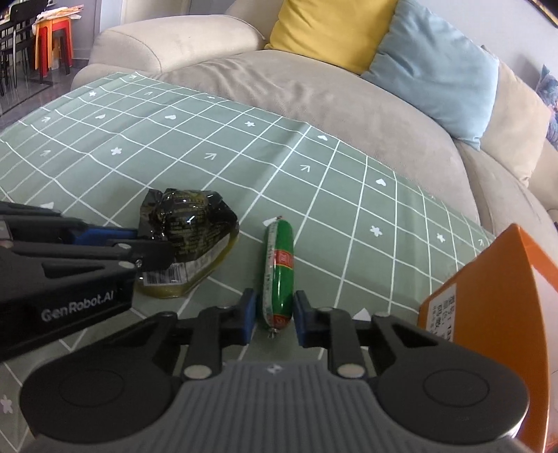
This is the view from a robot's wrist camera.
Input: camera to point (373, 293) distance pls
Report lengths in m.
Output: 0.198 metres
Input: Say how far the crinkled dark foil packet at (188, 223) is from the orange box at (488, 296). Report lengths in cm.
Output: 19.2 centimetres
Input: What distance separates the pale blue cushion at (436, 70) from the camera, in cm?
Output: 56.3 centimetres
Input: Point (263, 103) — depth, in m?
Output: 0.396 metres
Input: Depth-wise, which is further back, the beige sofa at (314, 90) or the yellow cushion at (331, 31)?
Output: The yellow cushion
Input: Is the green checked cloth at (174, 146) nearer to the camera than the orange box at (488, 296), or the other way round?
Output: The orange box
